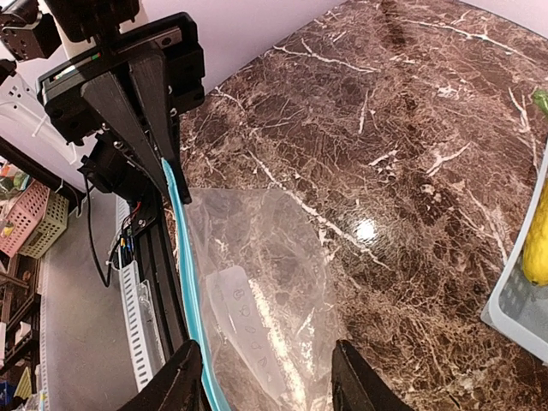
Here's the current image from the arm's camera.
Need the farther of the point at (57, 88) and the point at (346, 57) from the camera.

The point at (346, 57)

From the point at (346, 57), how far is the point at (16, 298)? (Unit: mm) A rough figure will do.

Roughly 3840 millimeters

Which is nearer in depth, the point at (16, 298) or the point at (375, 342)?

The point at (375, 342)

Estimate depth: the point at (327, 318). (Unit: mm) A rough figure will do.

Roughly 277 millimeters

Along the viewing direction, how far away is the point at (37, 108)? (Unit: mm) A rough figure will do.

Roughly 336 millimeters

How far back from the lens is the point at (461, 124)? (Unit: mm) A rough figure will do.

Roughly 296 millimeters

